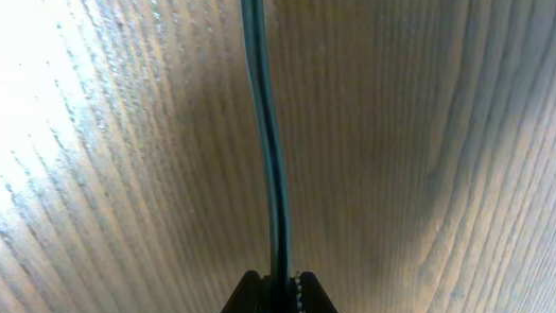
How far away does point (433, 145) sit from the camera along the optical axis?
0.145m

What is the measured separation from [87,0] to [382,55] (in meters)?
0.088

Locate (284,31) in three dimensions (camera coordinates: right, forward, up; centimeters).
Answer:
(0.2, 10.3, 3.7)

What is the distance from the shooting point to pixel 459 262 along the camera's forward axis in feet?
0.638

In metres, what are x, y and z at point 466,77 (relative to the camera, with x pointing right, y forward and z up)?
(0.074, 0.135, 0.031)

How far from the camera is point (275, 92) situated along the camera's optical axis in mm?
111

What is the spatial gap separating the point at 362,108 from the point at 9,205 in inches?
4.52

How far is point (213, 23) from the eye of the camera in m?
0.096

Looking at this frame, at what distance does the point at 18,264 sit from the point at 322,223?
10.6 centimetres

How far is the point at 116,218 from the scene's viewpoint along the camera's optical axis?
11.1 centimetres

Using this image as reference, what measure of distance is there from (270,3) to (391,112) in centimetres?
6.1

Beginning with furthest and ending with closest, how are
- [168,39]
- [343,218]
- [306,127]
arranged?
[343,218] → [306,127] → [168,39]

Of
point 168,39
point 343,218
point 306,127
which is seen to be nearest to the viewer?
point 168,39

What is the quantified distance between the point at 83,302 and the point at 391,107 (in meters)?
0.132

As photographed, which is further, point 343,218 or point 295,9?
point 343,218

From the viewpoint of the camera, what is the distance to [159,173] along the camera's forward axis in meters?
0.109

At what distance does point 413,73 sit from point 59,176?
12.0 cm

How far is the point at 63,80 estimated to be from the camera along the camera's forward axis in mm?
89

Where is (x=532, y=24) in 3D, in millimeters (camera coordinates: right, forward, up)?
(99, 134, 51)

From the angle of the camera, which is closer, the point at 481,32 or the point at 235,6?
the point at 235,6

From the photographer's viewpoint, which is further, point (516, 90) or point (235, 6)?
point (516, 90)

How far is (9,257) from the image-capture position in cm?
10.4

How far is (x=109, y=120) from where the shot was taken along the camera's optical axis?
97 mm
